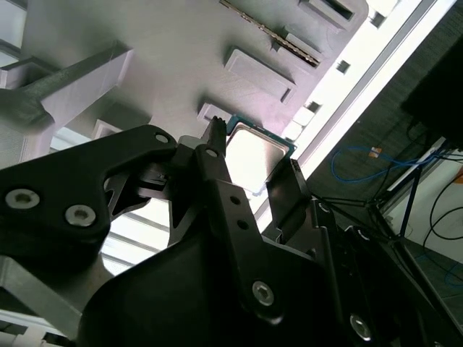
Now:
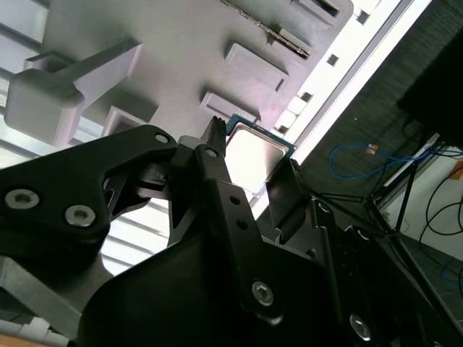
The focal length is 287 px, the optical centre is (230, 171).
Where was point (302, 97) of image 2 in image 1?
[309, 108]
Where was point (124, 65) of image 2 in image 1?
[111, 74]
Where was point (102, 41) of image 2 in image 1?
[88, 47]
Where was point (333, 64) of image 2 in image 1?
[343, 72]
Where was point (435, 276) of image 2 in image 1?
[438, 280]
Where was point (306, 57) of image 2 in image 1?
[315, 65]
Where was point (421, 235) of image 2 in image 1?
[425, 239]
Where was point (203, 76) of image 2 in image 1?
[201, 85]
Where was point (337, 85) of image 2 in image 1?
[348, 94]
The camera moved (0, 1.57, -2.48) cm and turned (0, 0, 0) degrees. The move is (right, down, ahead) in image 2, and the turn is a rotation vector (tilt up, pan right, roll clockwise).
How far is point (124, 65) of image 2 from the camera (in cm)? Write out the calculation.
In image 1: (111, 74)
Lens distortion: small
Corrected for the turn = (111, 74) rotated by (0, 0, 0) degrees = (111, 74)
Shift in x = 111 - 124 = -13 px
Pixels from centre = 111 - 230 = -119 px
Depth = (focal length * move right - pixels from centre * move ahead) / shift = (287 * 0 - (-119) * (-2.48)) / (-13) = (0 - 295.12) / (-13) = -295.12 / (-13) = 22.7 cm
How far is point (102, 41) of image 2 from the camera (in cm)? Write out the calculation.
In image 1: (88, 47)
Lens distortion: small
Corrected for the turn = (88, 47) rotated by (0, 0, 0) degrees = (88, 47)
Shift in x = 88 - 102 = -14 px
Pixels from centre = 88 - 230 = -142 px
Depth = (focal length * move right - pixels from centre * move ahead) / shift = (287 * 0 - (-142) * (-2.48)) / (-14) = (0 - 352.16) / (-14) = -352.16 / (-14) = 25.2 cm
